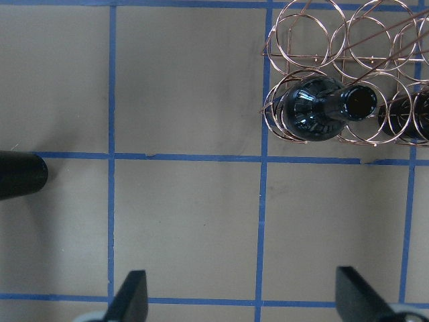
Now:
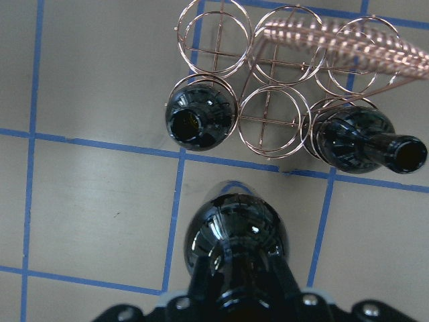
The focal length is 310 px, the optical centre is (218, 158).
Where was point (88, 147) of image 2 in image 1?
[170, 161]
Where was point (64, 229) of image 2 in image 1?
[150, 248]
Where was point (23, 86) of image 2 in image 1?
[100, 108]
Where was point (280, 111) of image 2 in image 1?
hidden
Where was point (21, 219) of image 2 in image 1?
[104, 243]
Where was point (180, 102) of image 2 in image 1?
[302, 96]
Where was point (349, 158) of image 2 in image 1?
out of view
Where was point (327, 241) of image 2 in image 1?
[415, 227]
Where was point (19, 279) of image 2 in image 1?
[105, 308]
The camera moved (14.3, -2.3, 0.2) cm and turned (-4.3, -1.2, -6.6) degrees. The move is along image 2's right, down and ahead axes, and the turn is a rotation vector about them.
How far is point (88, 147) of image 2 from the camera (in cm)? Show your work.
Same point in image 1: (170, 161)
Lens distortion: small
Without the rotation = (170, 161) rotated by (4.3, 1.2, 6.6) degrees = (178, 133)
Disparity in x = 178 - 88 = 90 px
Pixels from centre = 178 - 218 = -40 px
Depth = (focal length * move right - pixels from centre * move ahead) / disparity = (310 * 14.3 - (-40) * 0.2) / 90 = (4433 - (-8)) / 90 = 4441 / 90 = 49.3 cm
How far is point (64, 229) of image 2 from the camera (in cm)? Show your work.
Same point in image 1: (150, 248)
Lens distortion: small
Without the rotation = (150, 248) rotated by (4.3, 1.2, 6.6) degrees = (150, 215)
Disparity in x = 150 - 64 = 86 px
Pixels from centre = 150 - 218 = -68 px
Depth = (focal length * move right - pixels from centre * move ahead) / disparity = (310 * 14.3 - (-68) * 0.2) / 86 = (4433 - (-13.6)) / 86 = 4446.6 / 86 = 51.7 cm
